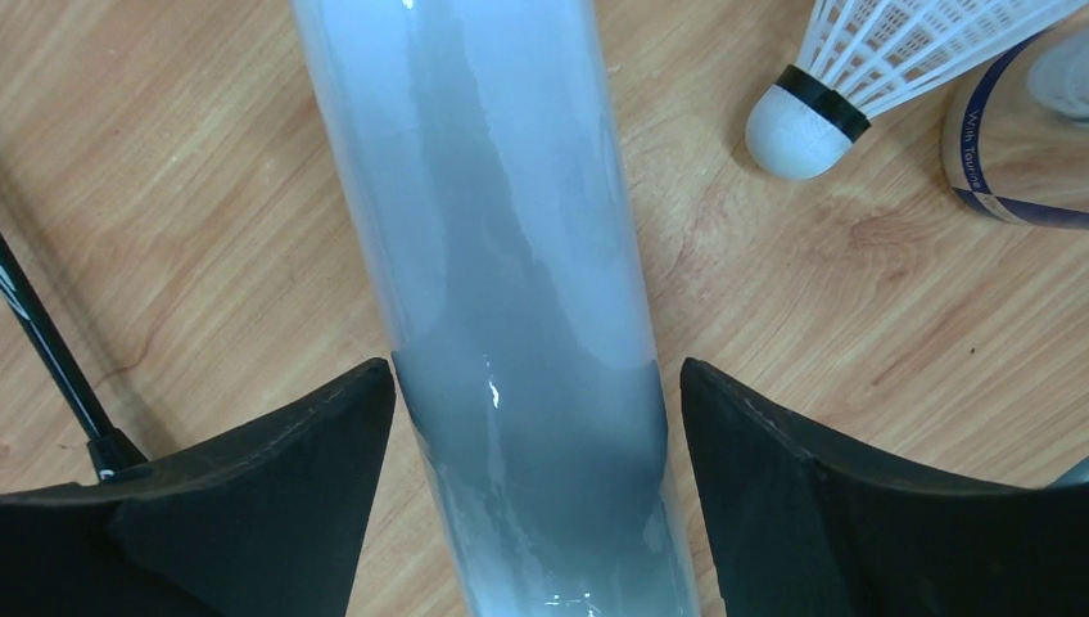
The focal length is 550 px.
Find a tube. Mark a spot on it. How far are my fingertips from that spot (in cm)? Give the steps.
Where the fingertips would meet: at (516, 372), depth ≈ 14.9 cm
Tube: at (488, 230), depth ≈ 10.6 cm
Forward = object depth - fingertip depth = 10.6 - 14.9 = -4.3 cm
Right of the fingertips ≈ -0.4 cm
Down from the fingertips ≈ -3.2 cm
Distance = sqrt(forward^2 + right^2 + down^2) = sqrt((-4.3)^2 + (-0.4)^2 + (-3.2)^2) = 5.4 cm
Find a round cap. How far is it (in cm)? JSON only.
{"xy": [1026, 156], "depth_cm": 13.3}
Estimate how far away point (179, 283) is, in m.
0.17
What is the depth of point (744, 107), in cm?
15.9
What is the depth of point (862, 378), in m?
0.18
